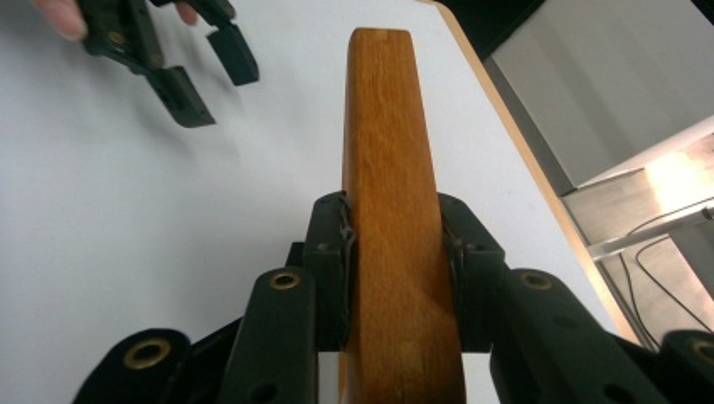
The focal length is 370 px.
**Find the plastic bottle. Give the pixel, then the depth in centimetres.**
Not in the image

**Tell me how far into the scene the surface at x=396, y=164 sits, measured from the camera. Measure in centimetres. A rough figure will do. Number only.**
10

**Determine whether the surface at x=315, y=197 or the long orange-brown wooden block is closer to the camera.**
long orange-brown wooden block

